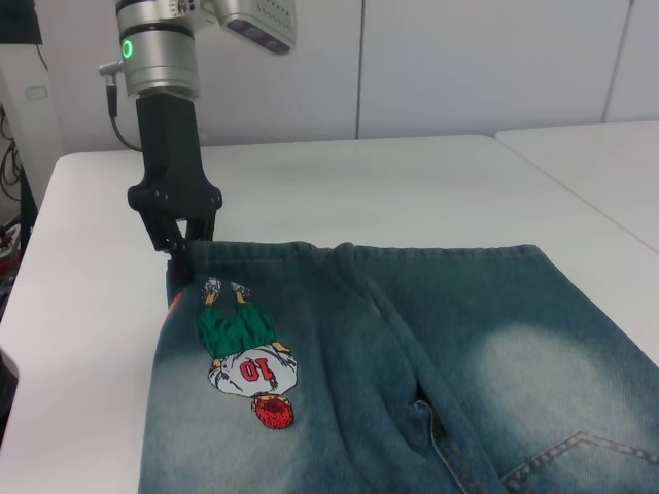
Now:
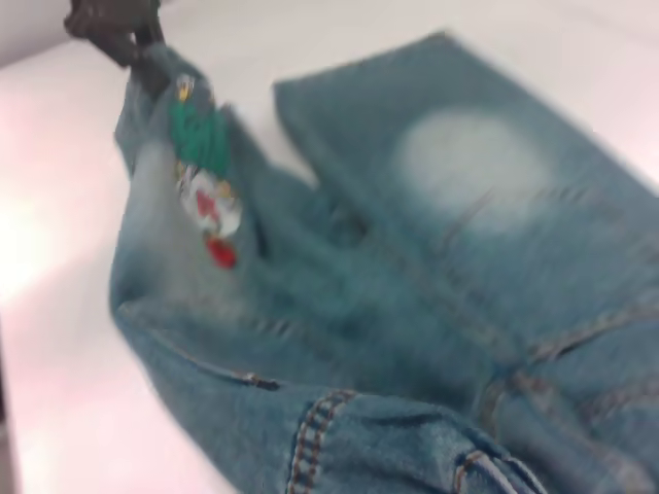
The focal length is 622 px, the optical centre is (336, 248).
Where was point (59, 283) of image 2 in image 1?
[90, 378]
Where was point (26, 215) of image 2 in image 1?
[90, 293]
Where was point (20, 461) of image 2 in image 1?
out of view
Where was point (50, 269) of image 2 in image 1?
[89, 359]
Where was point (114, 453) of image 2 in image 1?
out of view
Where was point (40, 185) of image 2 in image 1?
[116, 267]
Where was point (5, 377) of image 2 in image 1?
out of view
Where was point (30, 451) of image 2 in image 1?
out of view
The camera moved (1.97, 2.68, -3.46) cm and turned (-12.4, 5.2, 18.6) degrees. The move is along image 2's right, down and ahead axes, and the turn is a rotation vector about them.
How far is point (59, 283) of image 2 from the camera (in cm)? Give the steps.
In image 1: (90, 378)
Lens distortion: small
Without the rotation = (90, 378) rotated by (12.4, -5.2, -18.6) degrees = (67, 326)
Shift in y = 326 - 283 = 43 px
Pixels from centre = 326 - 248 = 78 px
Depth = (focal length × move down - pixels from centre × move ahead) / shift = (622 × 2.68 - 78 × (-3.46)) / 43 = (1666.96 - (-269.88)) / 43 = 1936.84 / 43 = 45.0 cm
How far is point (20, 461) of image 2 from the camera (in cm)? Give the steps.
In image 1: out of view, so can't triangulate
Depth ≈ 34.8 cm
